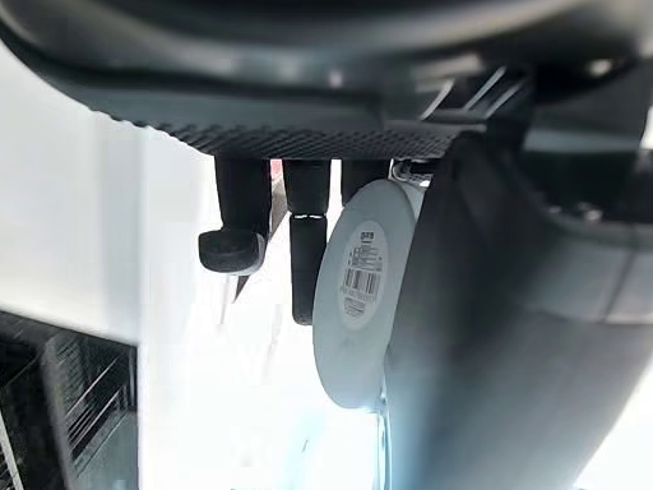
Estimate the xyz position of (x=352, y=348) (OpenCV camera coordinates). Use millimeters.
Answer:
(7, 27, 98)

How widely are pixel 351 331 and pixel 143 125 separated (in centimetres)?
6.6

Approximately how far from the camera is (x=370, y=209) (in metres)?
0.102

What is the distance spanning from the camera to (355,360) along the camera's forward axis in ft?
0.318

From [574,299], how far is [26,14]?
0.227ft

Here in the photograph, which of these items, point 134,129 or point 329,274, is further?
point 134,129

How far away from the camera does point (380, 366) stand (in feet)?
0.283

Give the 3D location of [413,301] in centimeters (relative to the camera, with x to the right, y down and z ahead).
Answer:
(1.4, 0.9, 6.0)

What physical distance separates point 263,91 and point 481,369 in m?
0.047

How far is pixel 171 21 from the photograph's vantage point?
43 mm

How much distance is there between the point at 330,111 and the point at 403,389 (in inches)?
1.79

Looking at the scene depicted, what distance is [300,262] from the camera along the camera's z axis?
0.153 meters

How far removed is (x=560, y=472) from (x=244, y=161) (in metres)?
0.110

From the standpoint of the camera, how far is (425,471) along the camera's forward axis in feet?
0.194

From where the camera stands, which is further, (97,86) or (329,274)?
(329,274)

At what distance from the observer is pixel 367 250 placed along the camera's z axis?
0.099 m

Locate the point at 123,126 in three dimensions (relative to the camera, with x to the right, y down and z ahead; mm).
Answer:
(-118, -69, 225)

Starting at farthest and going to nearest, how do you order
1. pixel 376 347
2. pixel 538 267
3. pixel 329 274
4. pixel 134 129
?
pixel 134 129 → pixel 329 274 → pixel 376 347 → pixel 538 267

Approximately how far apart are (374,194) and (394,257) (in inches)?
0.83

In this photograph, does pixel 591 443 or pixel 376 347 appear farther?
pixel 376 347

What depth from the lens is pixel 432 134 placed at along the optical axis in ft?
0.239

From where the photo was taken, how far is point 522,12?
0.040 meters

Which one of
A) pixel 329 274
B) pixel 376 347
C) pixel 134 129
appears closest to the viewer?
pixel 376 347
